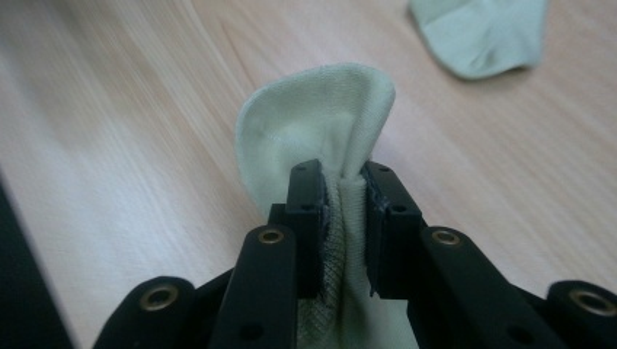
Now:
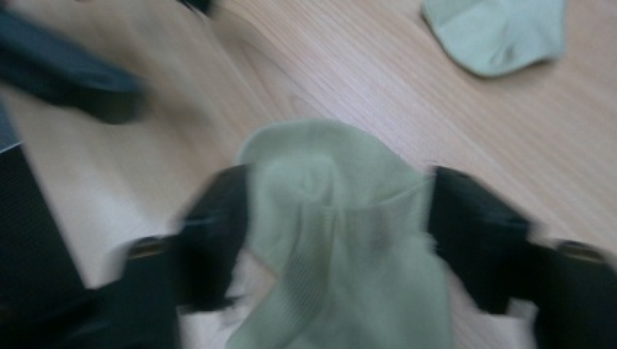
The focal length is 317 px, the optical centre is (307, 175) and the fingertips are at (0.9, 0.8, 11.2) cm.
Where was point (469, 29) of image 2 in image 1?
[453, 30]
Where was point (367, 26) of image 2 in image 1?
[354, 18]
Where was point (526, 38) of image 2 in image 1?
[507, 44]
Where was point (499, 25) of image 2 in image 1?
[483, 29]
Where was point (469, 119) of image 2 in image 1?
[447, 120]
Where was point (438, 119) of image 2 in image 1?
[418, 118]
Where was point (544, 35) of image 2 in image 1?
[524, 43]
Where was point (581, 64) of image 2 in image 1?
[554, 74]
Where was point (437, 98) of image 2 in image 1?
[418, 96]
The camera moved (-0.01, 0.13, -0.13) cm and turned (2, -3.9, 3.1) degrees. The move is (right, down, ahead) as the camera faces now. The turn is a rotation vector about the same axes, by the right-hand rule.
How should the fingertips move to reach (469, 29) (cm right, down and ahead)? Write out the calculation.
Match in image 1: (453, 30)
Lens distortion: small
Without the rotation = (453, 30) rotated by (-2, 3.9, -3.1) degrees = (469, 30)
Parallax in y = 30 - 29 = 1 px, too small to triangulate
Depth by eye ≈ 18.1 cm
Right of the camera ≈ 9.4 cm
Down from the camera ≈ -8.4 cm
From the fingertips = (right, down, depth) - fingertips = (9.4, -8.4, 18.1) - (0.9, 0.8, 11.2) = (8.5, -9.2, 6.9) cm
Is that point where the fingertips would close? no
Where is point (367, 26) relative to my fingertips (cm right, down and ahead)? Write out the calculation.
Match in image 1: (354, 18)
Lens distortion: small
Without the rotation = (354, 18) rotated by (-2, 3.9, -3.1) degrees = (367, 27)
Parallax in y = 27 - 26 = 1 px, too small to triangulate
Depth by eye ≈ 19.0 cm
Right of the camera = (x - centre x) * depth / focal length = (367 - 307) * 19.0 / 317 = 3.6 cm
Down from the camera = (y - centre y) * depth / focal length = (26 - 175) * 19.0 / 317 = -8.9 cm
From the fingertips = (right, down, depth) - fingertips = (3.6, -8.9, 19.0) - (0.9, 0.8, 11.2) = (2.7, -9.7, 7.8) cm
Is that point where the fingertips would close? no
